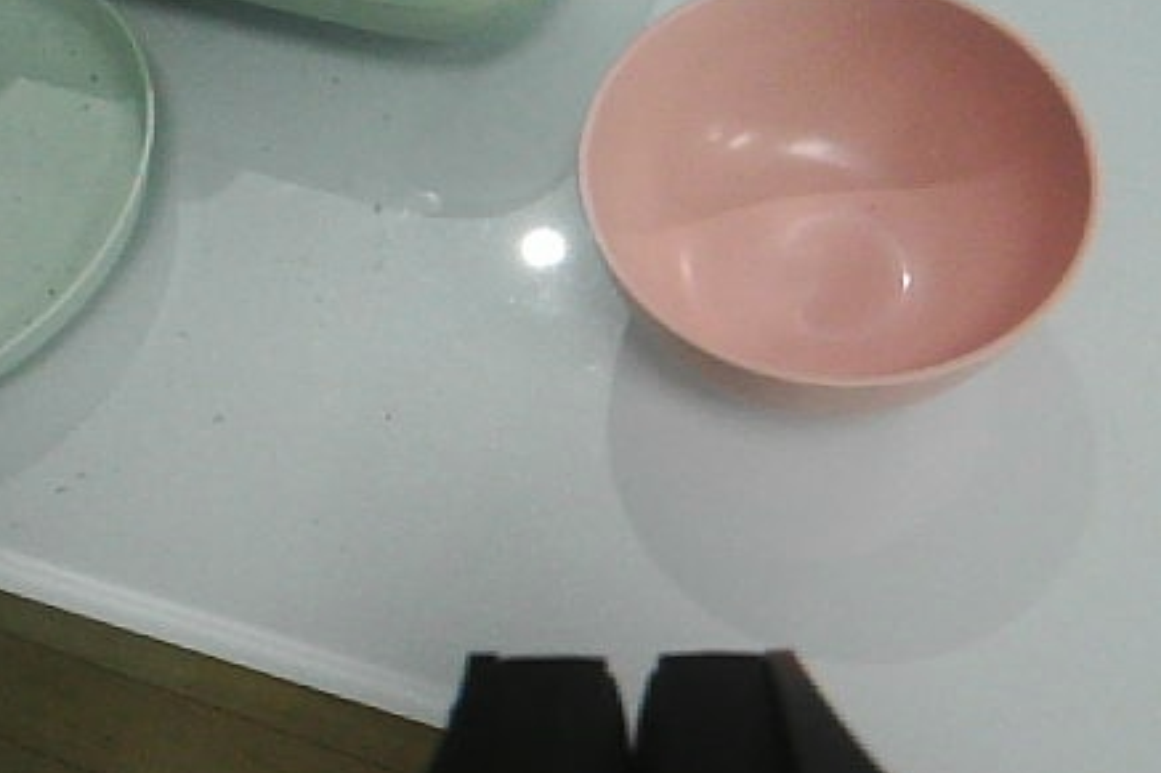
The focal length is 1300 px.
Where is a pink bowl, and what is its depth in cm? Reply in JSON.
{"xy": [838, 171], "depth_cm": 39.1}
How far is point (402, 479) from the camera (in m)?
0.365
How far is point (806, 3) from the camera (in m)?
0.367
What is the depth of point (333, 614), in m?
0.348
